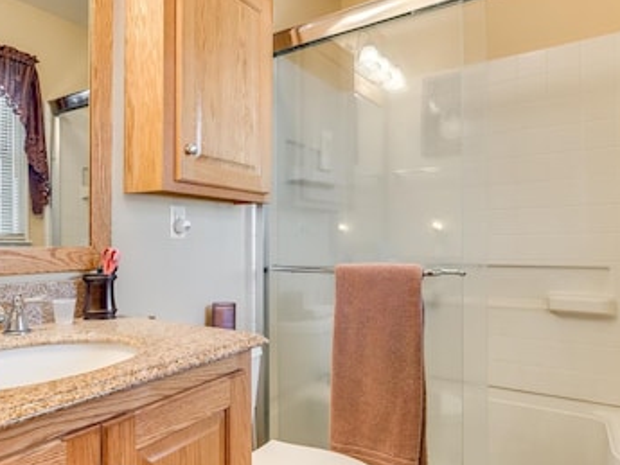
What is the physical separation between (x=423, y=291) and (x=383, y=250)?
0.72 ft

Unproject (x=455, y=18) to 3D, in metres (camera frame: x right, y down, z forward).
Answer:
(0.48, -0.73, 1.70)

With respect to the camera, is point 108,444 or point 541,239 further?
point 541,239

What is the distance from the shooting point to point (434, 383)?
66.4 inches

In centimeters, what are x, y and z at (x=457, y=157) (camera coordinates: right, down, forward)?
(50, -26, 172)

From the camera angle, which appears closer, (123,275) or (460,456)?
(123,275)

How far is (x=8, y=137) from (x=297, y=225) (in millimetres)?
1150

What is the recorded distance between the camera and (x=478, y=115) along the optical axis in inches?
68.9

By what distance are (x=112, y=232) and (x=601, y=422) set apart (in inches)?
77.4

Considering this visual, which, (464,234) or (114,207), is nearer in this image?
(114,207)

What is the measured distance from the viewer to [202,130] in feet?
4.39

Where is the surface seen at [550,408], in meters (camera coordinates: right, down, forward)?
(0.99, 0.74, 2.13)

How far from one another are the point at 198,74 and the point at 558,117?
165cm

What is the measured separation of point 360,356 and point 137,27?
3.91 feet

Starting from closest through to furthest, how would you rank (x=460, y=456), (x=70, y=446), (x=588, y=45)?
(x=70, y=446)
(x=460, y=456)
(x=588, y=45)

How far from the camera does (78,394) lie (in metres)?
0.62

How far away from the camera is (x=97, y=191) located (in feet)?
4.01

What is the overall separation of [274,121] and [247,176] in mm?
527

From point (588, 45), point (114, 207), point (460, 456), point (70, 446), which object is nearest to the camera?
point (70, 446)

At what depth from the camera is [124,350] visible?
3.11 ft

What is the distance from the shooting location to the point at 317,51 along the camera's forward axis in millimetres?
1961

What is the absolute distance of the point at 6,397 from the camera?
0.58 metres

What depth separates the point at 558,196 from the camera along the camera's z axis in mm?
2215
